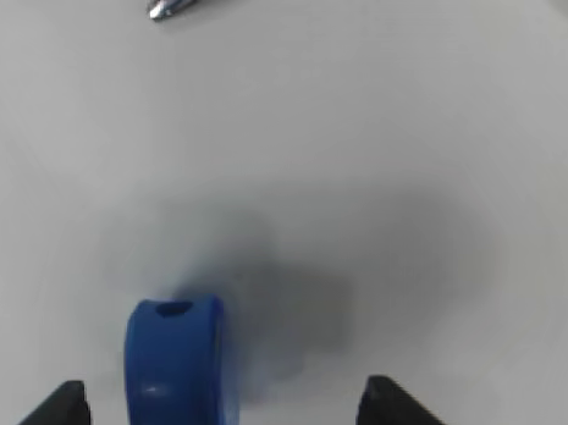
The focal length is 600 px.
* **tool tip to the blue pencil sharpener @ (x=178, y=398):** 1.0 cm.
